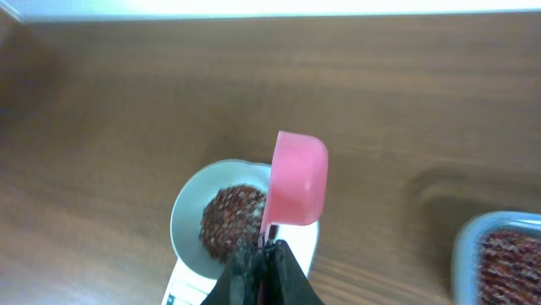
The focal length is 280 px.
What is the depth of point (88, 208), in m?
0.430
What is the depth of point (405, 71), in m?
0.389
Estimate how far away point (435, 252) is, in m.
0.290
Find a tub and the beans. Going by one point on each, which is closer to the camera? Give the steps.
Tub: at (503, 254), depth ≈ 23.1 cm
Beans: at (232, 223), depth ≈ 30.8 cm
Compare the depths: 23.1 < 30.8
Answer: tub
